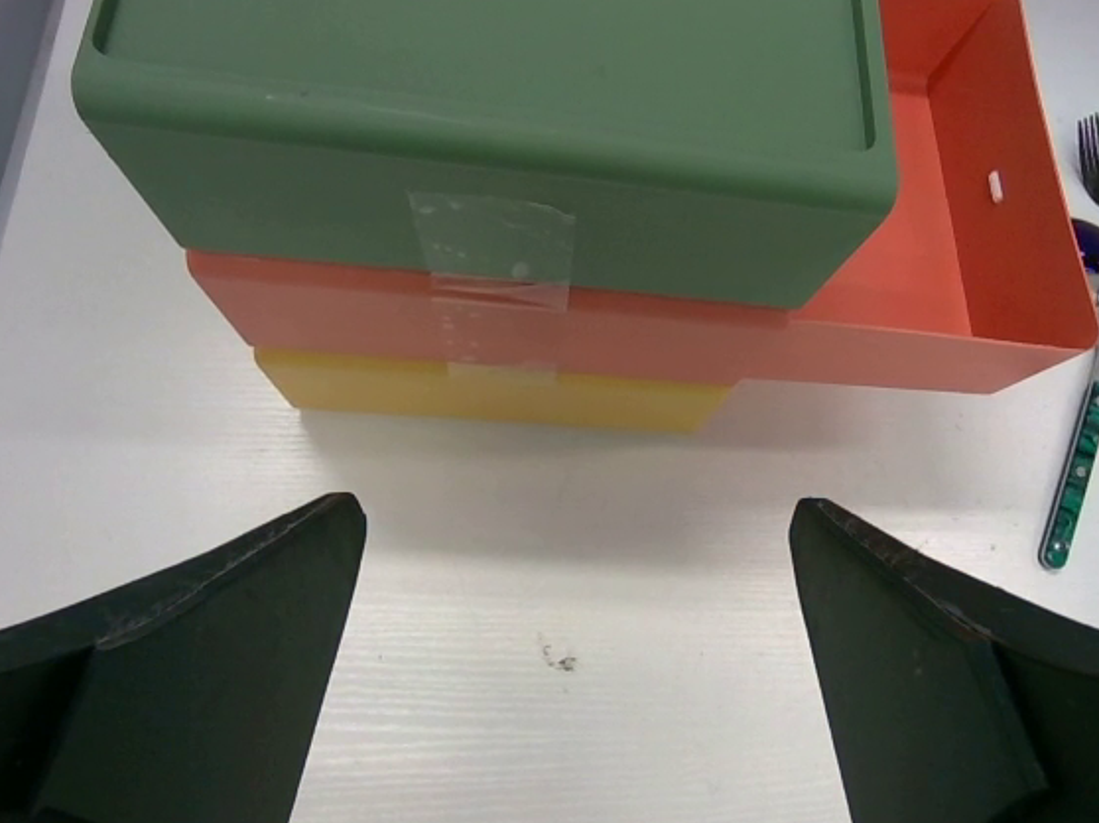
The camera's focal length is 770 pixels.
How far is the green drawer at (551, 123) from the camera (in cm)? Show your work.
True size ≈ 19.1 cm
Edges: (87, 123), (889, 123)
Apparent size = 889 − 87 = 802 px
Depth = focal length × true size ÷ apparent size = 770 × 19.1 ÷ 802 = 18.3 cm
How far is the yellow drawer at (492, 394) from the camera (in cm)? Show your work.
True size ≈ 18.9 cm
Edges: (268, 377), (712, 412)
Apparent size = √((712 − 268)² + (412 − 377)²) = 445 px
Depth = focal length × true size ÷ apparent size = 770 × 18.9 ÷ 445 = 32.7 cm
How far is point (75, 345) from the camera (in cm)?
36.4
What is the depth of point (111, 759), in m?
0.075
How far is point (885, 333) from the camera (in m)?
0.273
